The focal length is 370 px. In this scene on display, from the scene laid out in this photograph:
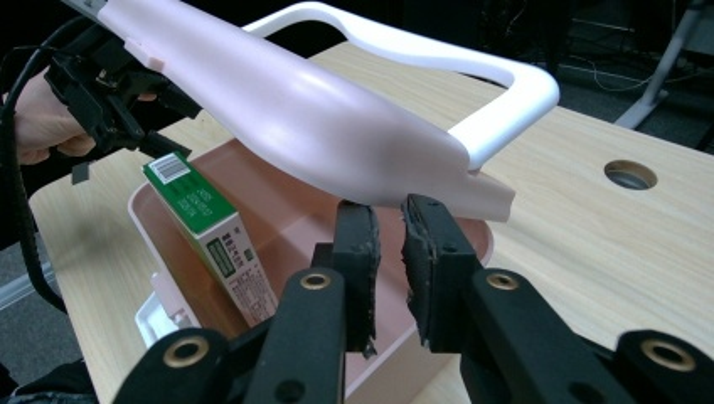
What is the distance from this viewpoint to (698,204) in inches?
14.22

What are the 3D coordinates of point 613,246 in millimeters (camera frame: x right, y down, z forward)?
(239, 42, 337)

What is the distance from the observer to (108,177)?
497 millimetres

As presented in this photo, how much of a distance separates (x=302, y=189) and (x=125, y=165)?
29.8cm

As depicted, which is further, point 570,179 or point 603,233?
point 570,179

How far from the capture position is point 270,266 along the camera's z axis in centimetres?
36.1

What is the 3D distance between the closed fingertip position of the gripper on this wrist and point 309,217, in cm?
29.8

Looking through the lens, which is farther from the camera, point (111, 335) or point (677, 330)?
point (111, 335)

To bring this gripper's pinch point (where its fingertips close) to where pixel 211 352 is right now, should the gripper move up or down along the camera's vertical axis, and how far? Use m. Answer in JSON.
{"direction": "down", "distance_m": 0.017}

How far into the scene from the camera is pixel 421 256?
80 millimetres

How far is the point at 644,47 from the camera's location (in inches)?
67.07

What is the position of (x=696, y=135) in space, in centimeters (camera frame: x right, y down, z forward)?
(125.7, -24.4, 134.5)

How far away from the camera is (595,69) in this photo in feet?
5.700

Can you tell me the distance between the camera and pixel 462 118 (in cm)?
50.4

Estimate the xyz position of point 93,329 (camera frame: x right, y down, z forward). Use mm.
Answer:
(-242, 118, 334)

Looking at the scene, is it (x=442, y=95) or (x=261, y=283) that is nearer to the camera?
(x=261, y=283)

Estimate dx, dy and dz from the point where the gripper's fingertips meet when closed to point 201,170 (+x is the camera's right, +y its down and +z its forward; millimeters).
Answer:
(-137, -32, 189)

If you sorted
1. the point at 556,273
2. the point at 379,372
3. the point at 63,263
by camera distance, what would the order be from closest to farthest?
the point at 379,372 < the point at 556,273 < the point at 63,263

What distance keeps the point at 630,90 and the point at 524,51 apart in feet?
1.776

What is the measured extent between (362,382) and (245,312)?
0.141 m

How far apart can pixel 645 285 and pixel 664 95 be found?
64.16 inches

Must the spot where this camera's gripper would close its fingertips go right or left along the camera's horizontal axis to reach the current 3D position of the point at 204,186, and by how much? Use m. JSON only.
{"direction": "left", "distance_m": 0.108}

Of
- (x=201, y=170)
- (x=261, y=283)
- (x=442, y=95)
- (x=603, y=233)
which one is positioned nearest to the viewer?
(x=261, y=283)

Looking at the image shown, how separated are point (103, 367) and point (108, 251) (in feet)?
0.457

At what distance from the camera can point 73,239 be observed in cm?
41.8

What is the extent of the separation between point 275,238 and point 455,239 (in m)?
0.329

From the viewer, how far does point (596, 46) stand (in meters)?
1.878
